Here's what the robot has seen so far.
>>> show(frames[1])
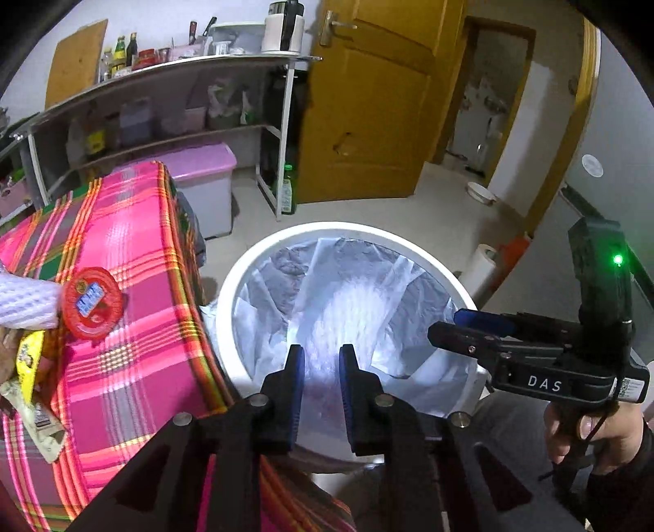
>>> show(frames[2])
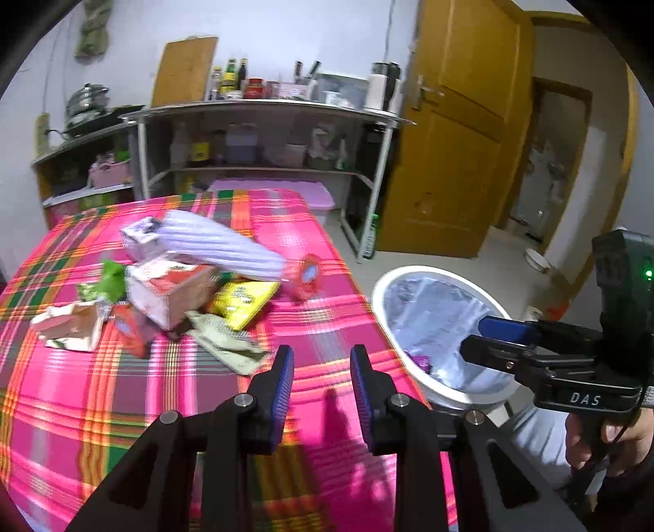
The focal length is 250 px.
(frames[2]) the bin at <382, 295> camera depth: 0.316 m
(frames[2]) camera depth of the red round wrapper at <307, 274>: 0.235 m
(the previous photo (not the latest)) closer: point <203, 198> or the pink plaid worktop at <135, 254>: the pink plaid worktop at <135, 254>
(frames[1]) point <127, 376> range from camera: 0.106 m
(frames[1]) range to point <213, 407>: 0.110 m
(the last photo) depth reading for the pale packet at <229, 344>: 0.182 m
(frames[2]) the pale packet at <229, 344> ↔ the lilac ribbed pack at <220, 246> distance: 0.078 m
